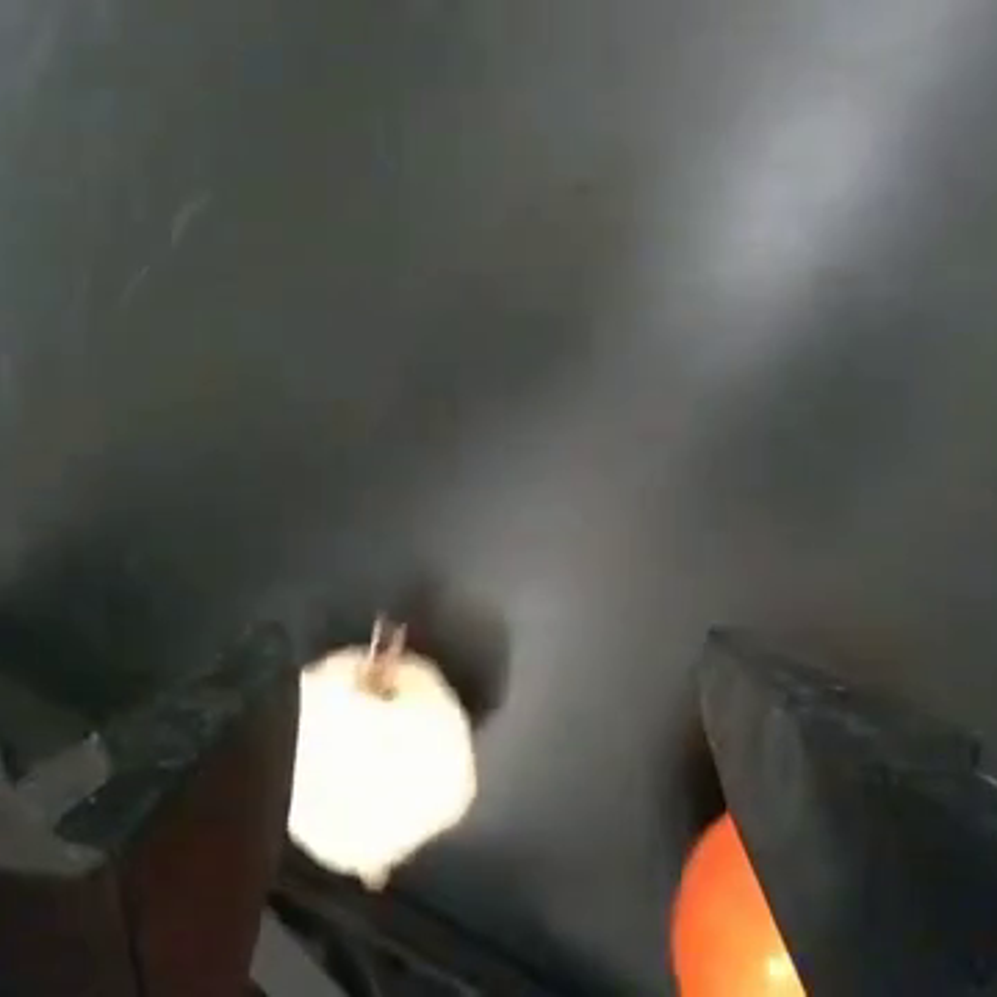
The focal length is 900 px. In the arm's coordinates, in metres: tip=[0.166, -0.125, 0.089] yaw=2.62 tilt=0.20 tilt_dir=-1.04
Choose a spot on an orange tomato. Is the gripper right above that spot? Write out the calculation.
Orange tomato: pixel (732, 912)
Spot straight below the gripper: (543, 487)
Gap right in the image ≈ 0.038 m
Gap up in the image ≈ -0.069 m
Image right, in the arm's axes = (cos(yaw), sin(yaw)) = (cos(2.62), sin(2.62)) = (-0.867, 0.498)
Image up, in the arm's axes = (-sin(yaw), cos(yaw)) = (-0.498, -0.867)
Move = gap right × image right + gap up × image up = 0.038 × (-0.867, 0.498) + (-0.069) × (-0.498, -0.867) = (0.001, 0.079) m
Target = tip + move = (0.166, -0.125) + (0.001, 0.079) = (0.167, -0.046) m
Length of the move = √(0.001² + 0.079²) = 0.079 m
Lined up (within 0.02 m)? 0.079 ≥ 0.02, so no
